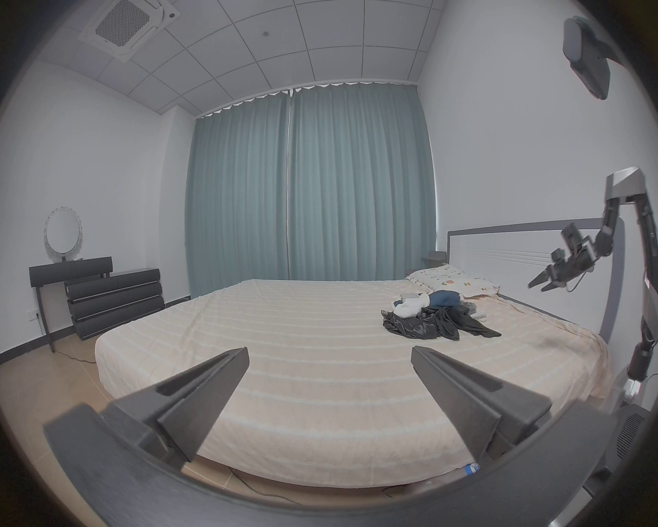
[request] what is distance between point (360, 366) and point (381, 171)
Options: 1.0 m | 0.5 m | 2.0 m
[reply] 2.0 m
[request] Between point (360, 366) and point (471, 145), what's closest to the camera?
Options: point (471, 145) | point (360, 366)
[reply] point (360, 366)
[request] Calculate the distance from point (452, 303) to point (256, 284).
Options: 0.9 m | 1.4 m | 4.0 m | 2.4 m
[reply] 1.4 m
